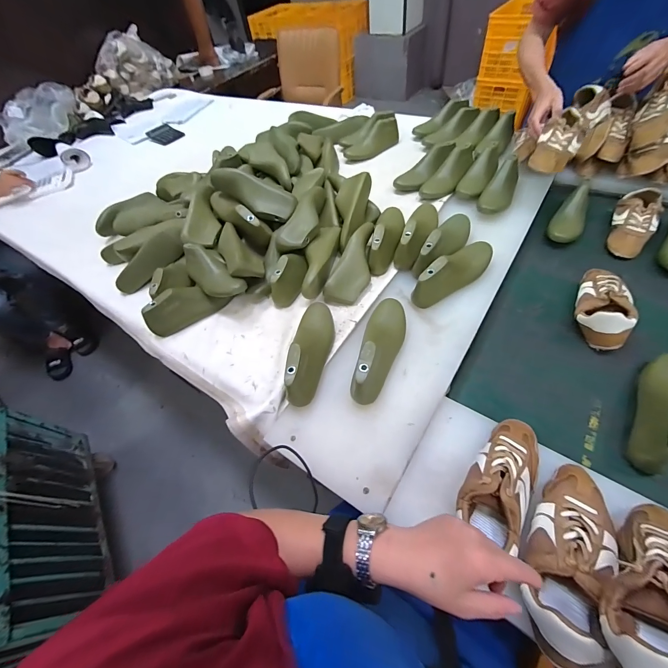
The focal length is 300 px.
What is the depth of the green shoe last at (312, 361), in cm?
62.1
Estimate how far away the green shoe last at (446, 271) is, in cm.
68.3
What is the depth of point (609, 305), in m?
0.616
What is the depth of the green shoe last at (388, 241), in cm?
79.3
